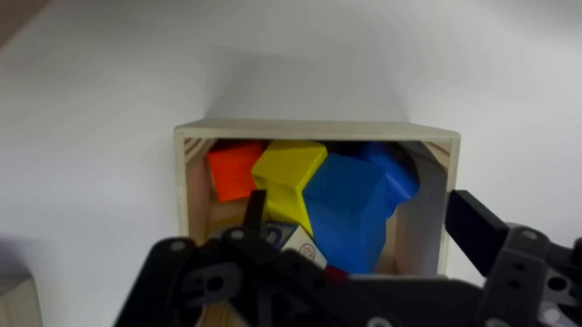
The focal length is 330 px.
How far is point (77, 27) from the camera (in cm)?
19.2
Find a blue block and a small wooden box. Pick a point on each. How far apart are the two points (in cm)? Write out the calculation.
Blue block: at (344, 196), depth ≈ 16.7 cm
Small wooden box: at (415, 250), depth ≈ 20.2 cm
Offset across the image ≈ 6.0 cm
Depth offset = 20.2 - 16.7 = 3.5 cm
Straight-line distance = √(offset across the image² + depth offset²) = √(6.0² + 3.5²) = 6.9 cm
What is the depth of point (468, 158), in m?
0.222
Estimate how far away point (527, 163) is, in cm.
22.6
